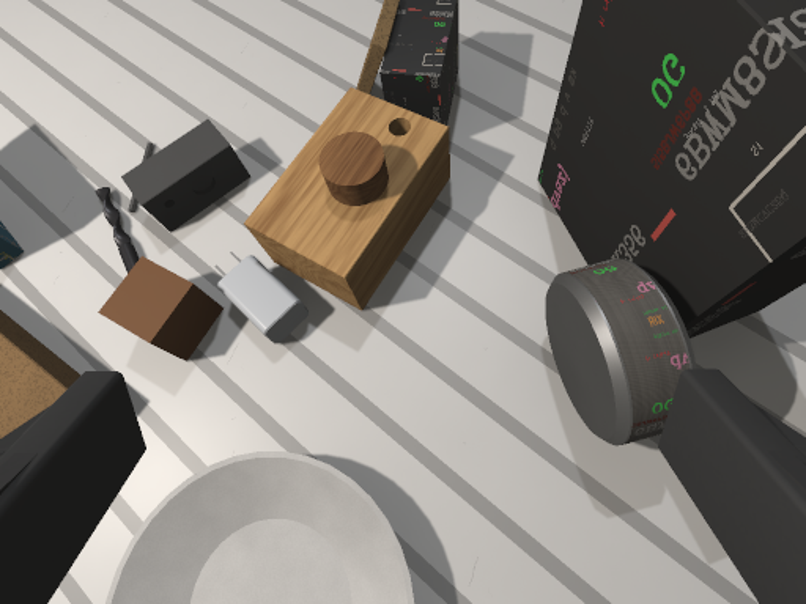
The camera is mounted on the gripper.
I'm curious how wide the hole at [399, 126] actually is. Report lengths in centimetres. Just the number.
1.4
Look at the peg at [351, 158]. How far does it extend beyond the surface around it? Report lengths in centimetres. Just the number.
1.9
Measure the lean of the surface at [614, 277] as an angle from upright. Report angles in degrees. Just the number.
55
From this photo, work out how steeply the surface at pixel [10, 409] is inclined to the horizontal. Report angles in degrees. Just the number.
0
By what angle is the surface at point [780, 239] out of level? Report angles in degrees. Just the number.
90
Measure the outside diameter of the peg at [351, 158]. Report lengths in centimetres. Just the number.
3.5
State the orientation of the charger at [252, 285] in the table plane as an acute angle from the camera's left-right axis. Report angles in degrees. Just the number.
44
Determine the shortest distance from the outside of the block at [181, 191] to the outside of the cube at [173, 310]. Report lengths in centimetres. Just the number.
4.0
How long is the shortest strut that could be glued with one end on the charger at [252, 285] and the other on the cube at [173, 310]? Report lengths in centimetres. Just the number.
0.7
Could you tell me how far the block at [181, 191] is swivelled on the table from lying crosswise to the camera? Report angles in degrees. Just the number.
39
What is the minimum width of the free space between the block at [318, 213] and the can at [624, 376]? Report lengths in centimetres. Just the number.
9.4
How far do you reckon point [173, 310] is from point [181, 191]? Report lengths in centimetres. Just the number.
9.2
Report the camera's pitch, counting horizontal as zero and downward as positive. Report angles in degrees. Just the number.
68
